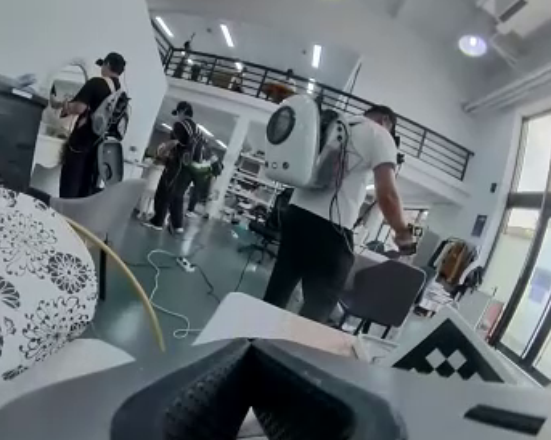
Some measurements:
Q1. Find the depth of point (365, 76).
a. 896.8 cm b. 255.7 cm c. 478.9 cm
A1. c.

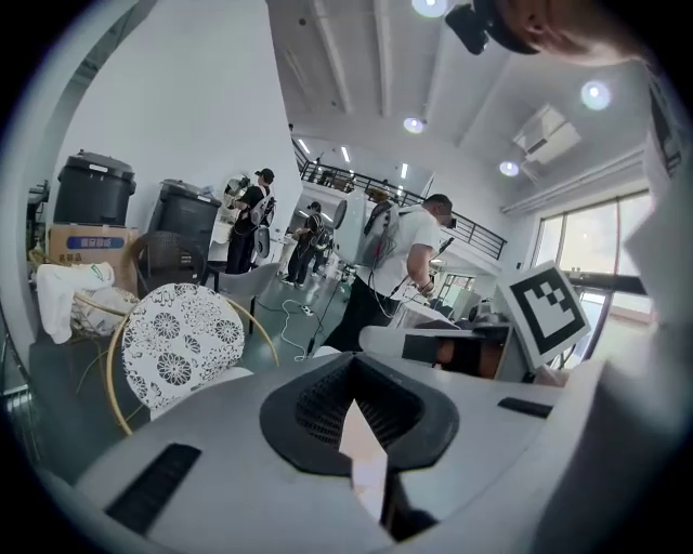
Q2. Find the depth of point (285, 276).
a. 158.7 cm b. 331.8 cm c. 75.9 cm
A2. b.

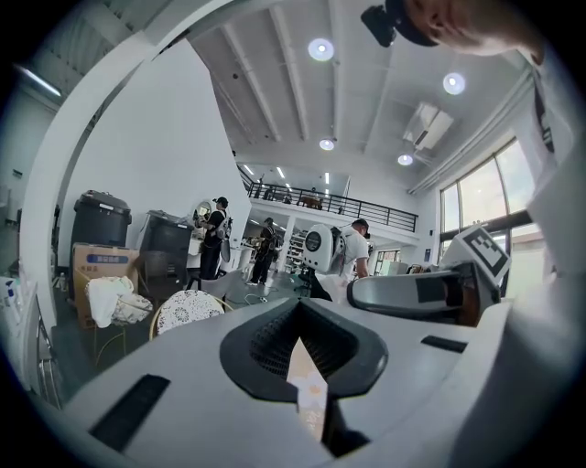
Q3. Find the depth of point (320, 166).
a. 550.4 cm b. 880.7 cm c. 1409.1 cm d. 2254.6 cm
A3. a.

